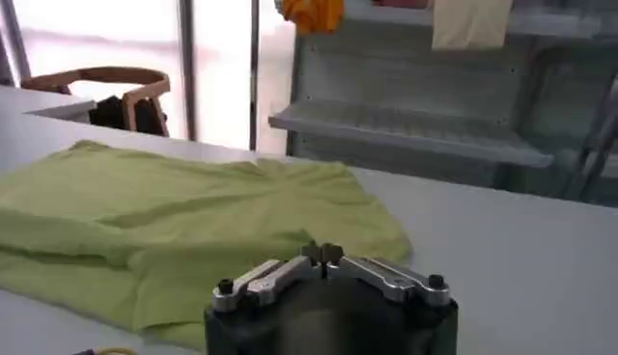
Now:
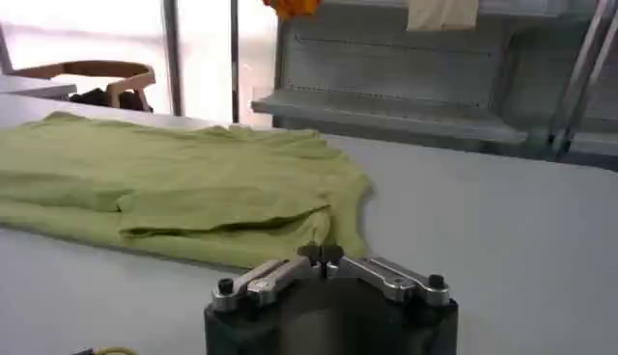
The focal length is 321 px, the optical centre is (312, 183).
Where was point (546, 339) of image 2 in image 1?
out of view
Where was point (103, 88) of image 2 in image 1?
[119, 96]
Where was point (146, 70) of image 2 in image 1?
[161, 78]
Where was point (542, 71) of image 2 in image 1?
[568, 90]
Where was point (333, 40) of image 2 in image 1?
[352, 54]
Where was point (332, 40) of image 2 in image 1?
[351, 53]
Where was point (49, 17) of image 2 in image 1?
[68, 24]
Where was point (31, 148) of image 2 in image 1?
[56, 188]
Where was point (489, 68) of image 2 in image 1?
[512, 85]
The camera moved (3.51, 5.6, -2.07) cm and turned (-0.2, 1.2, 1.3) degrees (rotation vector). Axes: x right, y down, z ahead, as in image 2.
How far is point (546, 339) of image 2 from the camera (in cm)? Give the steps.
Same point in image 1: out of view, so can't triangulate
Depth by eye ≈ 18.5 cm
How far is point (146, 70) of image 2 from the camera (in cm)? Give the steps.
Same point in image 1: (161, 78)
Lens distortion: small
Without the rotation = (161, 78) rotated by (0.2, -1.2, -1.3) degrees = (150, 79)
Shift in y = 79 - 70 = 9 px, too small to triangulate
Depth by eye ≈ 170.8 cm
